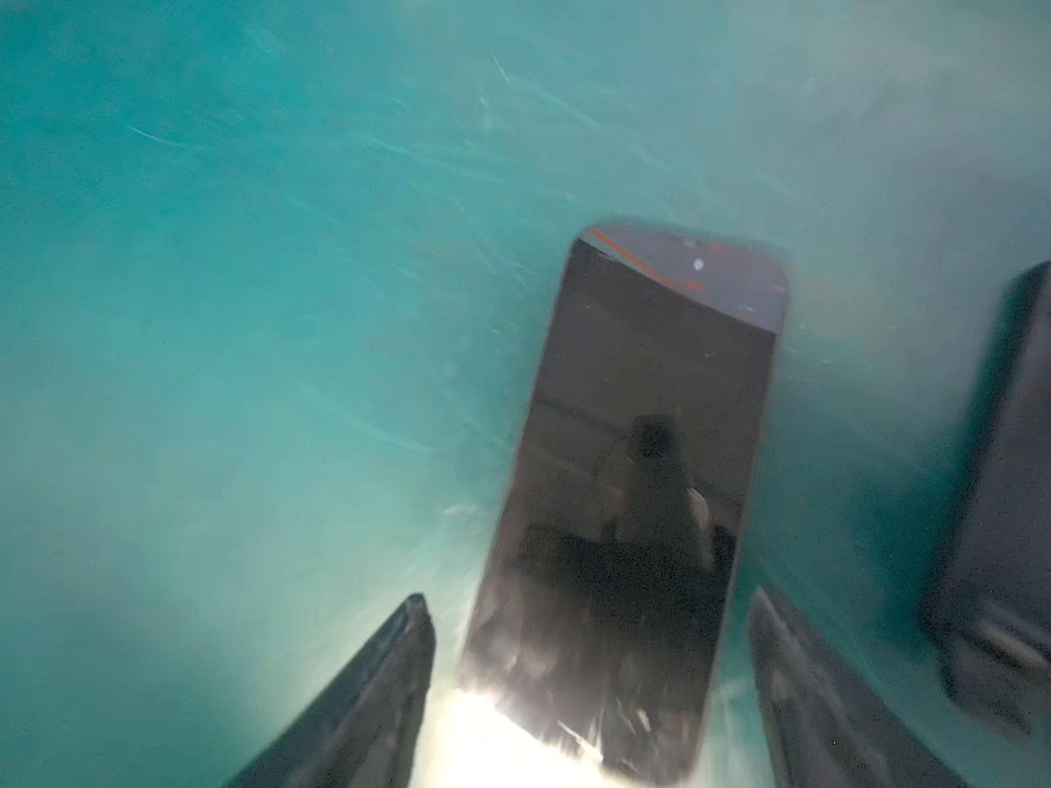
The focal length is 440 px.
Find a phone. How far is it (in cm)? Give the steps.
Pixel: (607, 581)
Endpoints: (514, 468), (741, 525)
Apparent span = sqrt((741 - 514)**2 + (525 - 468)**2) = 234 px
Actual span ~ 7.2 cm
Depth = focal length * actual span / apparent span = 440 * 7.2 / 234 = 13.5 cm
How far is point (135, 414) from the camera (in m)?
0.173
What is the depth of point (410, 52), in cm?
18.8
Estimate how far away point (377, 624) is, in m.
0.146
